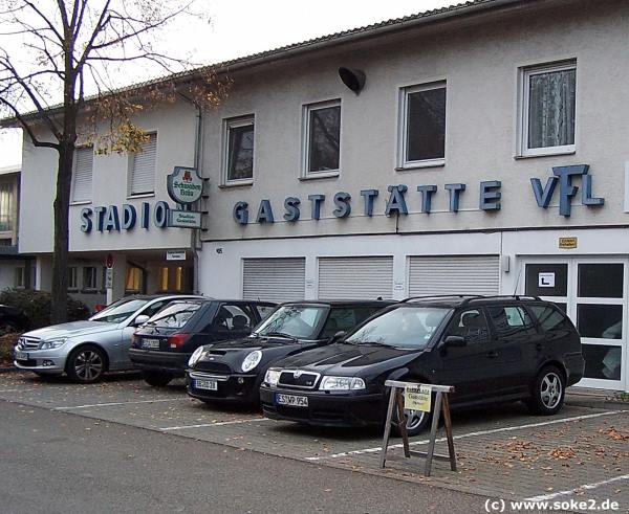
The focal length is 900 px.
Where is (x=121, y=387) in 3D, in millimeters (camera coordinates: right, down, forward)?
(-3346, 2267, 15531)

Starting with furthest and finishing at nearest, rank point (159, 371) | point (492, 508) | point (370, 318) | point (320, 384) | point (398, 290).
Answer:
point (398, 290)
point (159, 371)
point (370, 318)
point (320, 384)
point (492, 508)

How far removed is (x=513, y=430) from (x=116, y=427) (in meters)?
4.85

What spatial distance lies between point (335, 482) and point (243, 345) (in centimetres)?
476

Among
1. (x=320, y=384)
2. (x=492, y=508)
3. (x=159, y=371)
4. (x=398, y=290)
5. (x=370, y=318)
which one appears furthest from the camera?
(x=398, y=290)

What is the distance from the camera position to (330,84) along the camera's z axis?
19219mm

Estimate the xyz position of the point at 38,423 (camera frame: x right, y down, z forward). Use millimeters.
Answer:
(-3451, 2083, 11219)

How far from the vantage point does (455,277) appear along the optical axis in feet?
54.6

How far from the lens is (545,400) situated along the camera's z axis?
39.9 feet

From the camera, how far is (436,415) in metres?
8.19

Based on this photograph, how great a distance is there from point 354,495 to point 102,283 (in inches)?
905

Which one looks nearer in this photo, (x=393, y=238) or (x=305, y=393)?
(x=305, y=393)

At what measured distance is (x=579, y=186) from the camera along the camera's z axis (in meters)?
14.8

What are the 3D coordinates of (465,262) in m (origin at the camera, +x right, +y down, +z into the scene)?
(2.78, 0.10, 16.48)

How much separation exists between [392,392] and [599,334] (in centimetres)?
730

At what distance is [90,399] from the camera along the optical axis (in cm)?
1380

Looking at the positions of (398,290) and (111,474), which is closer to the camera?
(111,474)

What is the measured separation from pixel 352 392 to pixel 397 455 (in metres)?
1.02

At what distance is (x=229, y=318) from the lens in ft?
48.9

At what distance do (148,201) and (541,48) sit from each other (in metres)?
11.7

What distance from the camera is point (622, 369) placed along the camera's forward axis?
14.4 metres

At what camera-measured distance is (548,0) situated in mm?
14953
